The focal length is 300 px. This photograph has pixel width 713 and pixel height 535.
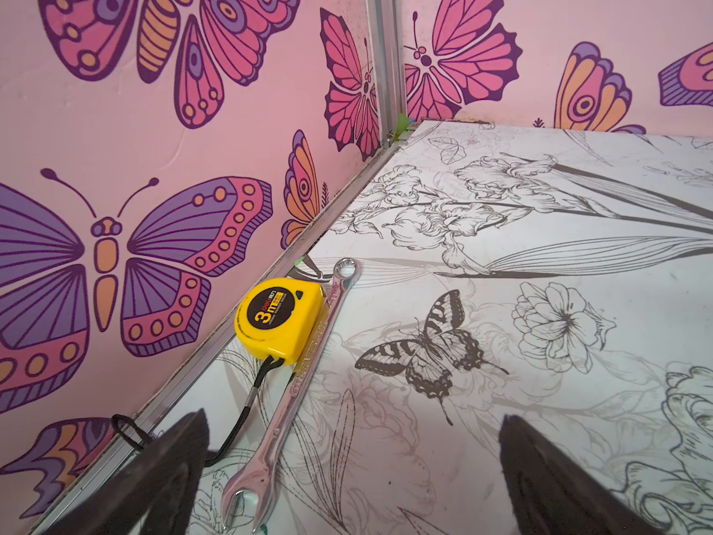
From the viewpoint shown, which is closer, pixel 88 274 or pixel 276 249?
pixel 88 274

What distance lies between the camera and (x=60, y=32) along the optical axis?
161 mm

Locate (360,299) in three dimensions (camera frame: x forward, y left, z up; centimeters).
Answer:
(23.8, -0.2, -2.3)

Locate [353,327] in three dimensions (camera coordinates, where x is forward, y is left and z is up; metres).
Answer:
(0.222, 0.003, -0.041)

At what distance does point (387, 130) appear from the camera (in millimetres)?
460

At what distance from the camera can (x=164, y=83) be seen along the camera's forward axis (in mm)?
209

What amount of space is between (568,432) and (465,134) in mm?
322

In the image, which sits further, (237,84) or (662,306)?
(237,84)

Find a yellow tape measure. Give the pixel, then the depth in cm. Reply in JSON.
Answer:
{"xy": [280, 319], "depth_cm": 20.7}

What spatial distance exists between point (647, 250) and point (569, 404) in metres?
0.136

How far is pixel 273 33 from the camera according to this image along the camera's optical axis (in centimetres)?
27.2

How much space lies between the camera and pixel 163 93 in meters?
0.211

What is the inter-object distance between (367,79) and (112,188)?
1.107 ft

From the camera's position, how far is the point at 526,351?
18.8cm

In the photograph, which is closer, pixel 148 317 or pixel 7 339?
pixel 7 339

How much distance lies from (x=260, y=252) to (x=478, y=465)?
0.867 feet

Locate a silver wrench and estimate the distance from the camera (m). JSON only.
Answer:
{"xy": [292, 398], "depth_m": 0.193}

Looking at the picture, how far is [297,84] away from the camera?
309 mm

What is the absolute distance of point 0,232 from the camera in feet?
0.532
